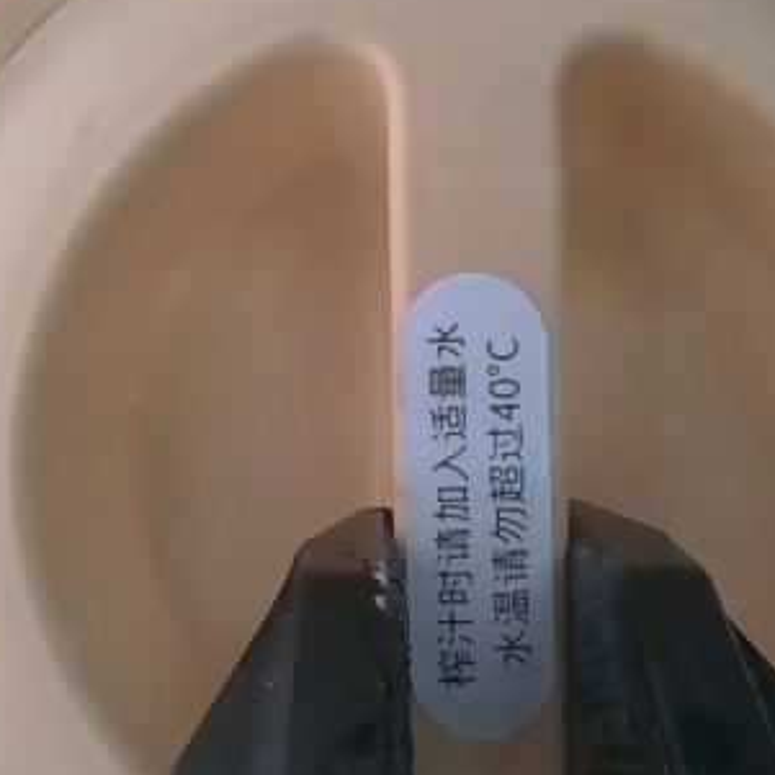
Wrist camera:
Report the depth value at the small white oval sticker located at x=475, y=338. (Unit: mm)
That's 91 millimetres.
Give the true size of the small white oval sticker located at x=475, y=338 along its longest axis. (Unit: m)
I'd say 0.04 metres.
